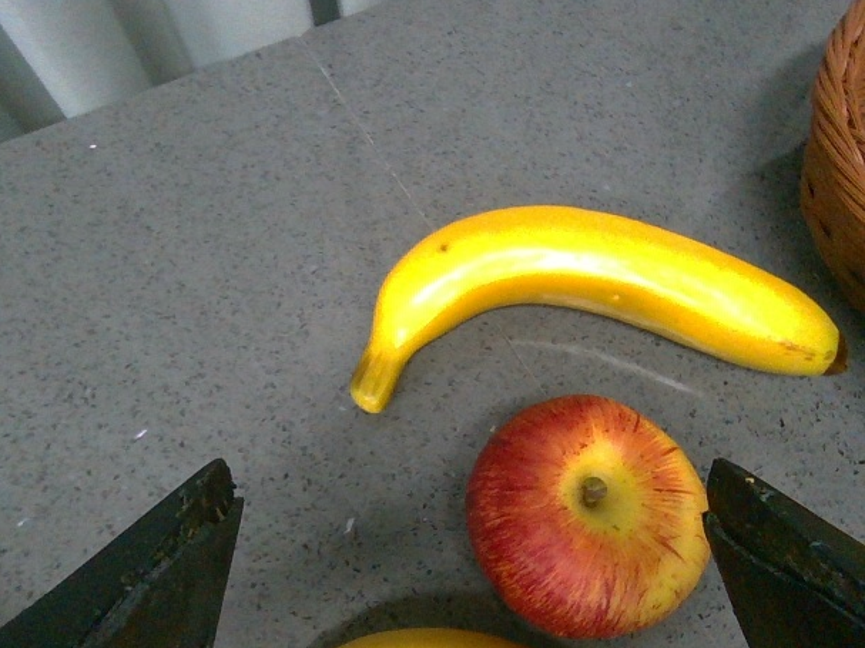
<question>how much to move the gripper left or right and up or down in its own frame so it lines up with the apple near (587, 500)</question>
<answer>You'd move 2 in right and 2 in down.</answer>
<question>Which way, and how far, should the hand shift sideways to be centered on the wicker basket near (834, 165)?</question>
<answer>Something like 6 in right.</answer>
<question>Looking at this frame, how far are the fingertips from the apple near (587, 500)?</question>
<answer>Around 3 in, I'd say.</answer>
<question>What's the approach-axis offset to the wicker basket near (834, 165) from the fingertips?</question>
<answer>Roughly 6 in.</answer>
